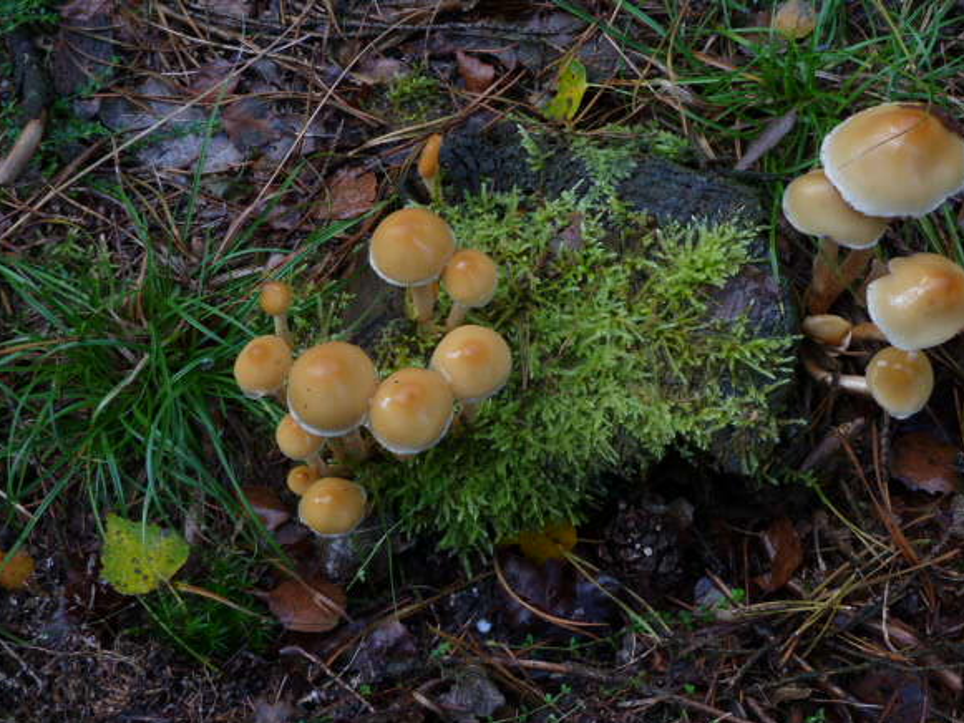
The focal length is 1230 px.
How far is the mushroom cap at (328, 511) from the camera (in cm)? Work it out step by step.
Opposite edges: (297, 507), (367, 507)
Actual span: about 2.8 cm
Apparent span = 367 - 297 = 70 px
Distance = focal length * actual span / apparent span = 1230 * 2.8 / 70 = 49.2 cm
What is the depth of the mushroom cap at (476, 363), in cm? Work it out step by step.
Opposite edges: (448, 332), (499, 390)
Actual span: about 3.5 cm
Apparent span = sqrt((499 - 448)^2 + (390 - 332)^2) = 77 px
Distance = focal length * actual span / apparent span = 1230 * 3.5 / 77 = 55.9 cm
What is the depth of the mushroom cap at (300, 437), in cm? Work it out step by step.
Opposite edges: (277, 425), (318, 457)
Actual span: about 2.2 cm
Apparent span = sqrt((318 - 277)^2 + (457 - 425)^2) = 52 px
Distance = focal length * actual span / apparent span = 1230 * 2.2 / 52 = 52.0 cm
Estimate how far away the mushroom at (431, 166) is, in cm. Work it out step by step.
Opposite edges: (434, 133), (432, 199)
Actual span: about 3.5 cm
Apparent span = sqrt((434 - 432)^2 + (199 - 133)^2) = 66 px
Distance = focal length * actual span / apparent span = 1230 * 3.5 / 66 = 65.2 cm
